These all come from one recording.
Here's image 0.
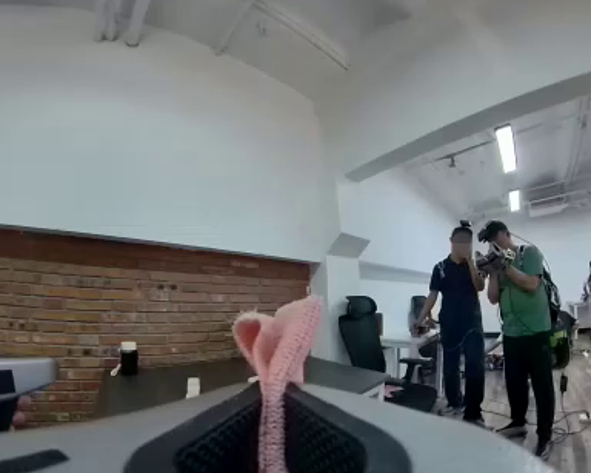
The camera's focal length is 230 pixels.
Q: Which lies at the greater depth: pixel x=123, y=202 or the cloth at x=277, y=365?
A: Pixel x=123, y=202
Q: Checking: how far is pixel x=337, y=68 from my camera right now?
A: 1.94 metres
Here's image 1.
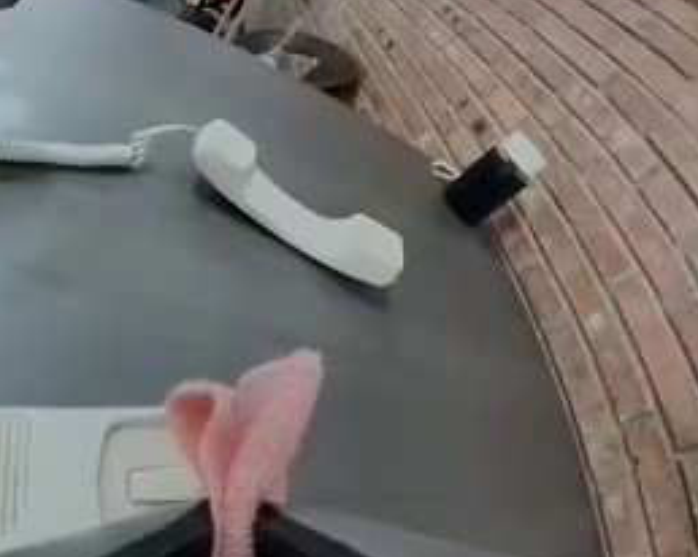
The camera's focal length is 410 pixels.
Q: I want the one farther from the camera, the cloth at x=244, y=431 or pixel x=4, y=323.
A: Pixel x=4, y=323
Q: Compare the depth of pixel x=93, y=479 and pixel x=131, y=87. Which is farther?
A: Pixel x=131, y=87
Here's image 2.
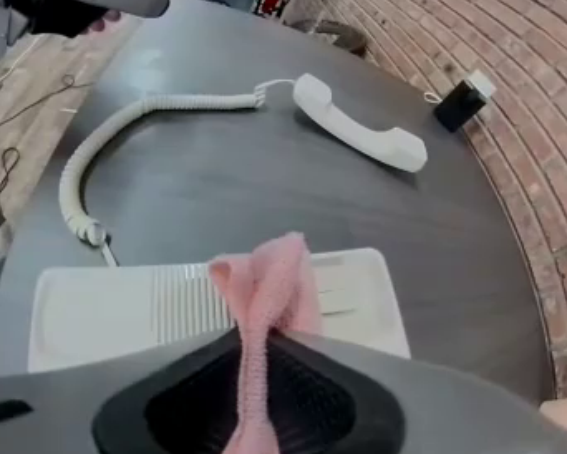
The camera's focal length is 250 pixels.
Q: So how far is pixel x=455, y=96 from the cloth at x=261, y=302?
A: 0.68 metres
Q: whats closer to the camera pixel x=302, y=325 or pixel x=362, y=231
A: Pixel x=302, y=325
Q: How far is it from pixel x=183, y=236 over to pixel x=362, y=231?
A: 0.18 metres
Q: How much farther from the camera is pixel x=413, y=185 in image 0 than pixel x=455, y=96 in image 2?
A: 3.13 metres
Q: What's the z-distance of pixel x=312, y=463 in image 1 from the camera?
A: 0.24 metres
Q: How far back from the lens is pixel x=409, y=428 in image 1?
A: 0.32 metres
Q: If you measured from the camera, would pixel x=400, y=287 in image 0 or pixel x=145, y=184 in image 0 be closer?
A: Pixel x=145, y=184 in image 0
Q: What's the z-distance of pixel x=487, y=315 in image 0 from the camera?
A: 3.22 metres
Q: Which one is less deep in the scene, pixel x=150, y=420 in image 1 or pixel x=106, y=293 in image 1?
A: Pixel x=150, y=420 in image 1
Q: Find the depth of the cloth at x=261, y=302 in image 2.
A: 0.11 metres
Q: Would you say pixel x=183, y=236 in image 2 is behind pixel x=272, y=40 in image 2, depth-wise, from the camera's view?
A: No
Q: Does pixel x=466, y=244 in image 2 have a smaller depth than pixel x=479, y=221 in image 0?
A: Yes
